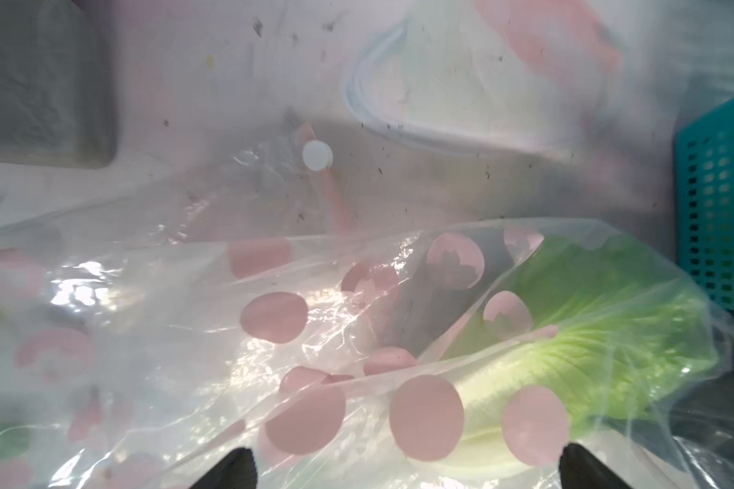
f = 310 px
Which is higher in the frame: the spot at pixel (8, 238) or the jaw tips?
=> the spot at pixel (8, 238)
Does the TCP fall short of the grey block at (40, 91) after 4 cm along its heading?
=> yes
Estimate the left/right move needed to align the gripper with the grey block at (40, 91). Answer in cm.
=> left: 15.0 cm
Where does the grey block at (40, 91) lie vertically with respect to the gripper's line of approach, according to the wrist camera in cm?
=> up: 9.2 cm
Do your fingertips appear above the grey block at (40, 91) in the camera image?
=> no
